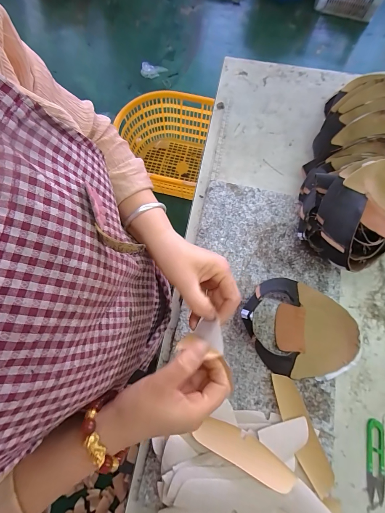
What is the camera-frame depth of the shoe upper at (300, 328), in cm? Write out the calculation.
Edges: (245, 328), (359, 328)
True span across the view ≈ 20.5 cm
Span in pixels = 359 - 245 = 114 px
Focal length ≈ 260 px
Depth = focal length * true span / span in pixels = 260 * 20.5 / 114 = 46.8 cm
